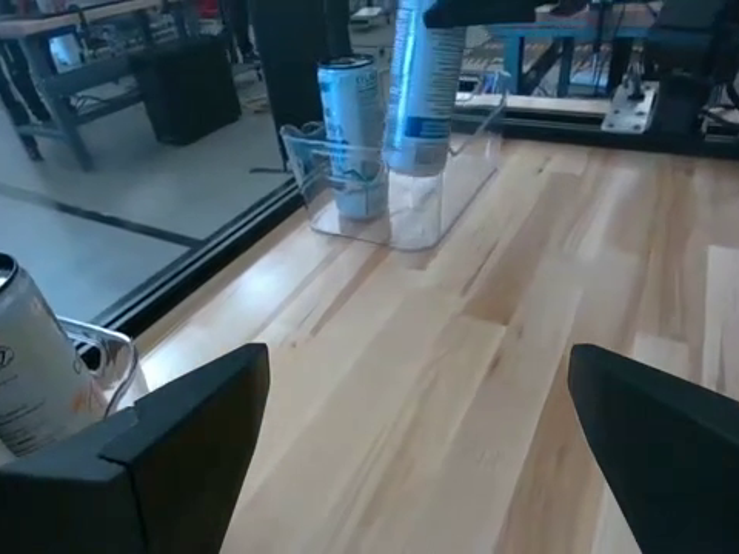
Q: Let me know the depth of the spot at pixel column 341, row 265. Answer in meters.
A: Around 0.476 m.
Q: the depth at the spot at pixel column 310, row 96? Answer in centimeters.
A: Its depth is about 275.6 cm.
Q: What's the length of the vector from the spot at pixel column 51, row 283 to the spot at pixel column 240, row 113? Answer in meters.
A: Best guess: 2.021 m.
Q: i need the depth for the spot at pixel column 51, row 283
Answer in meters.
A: Depth: 2.143 m.
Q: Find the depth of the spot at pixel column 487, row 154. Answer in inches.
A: Maybe 24.5 in.
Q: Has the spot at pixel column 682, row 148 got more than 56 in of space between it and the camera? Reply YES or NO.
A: NO.
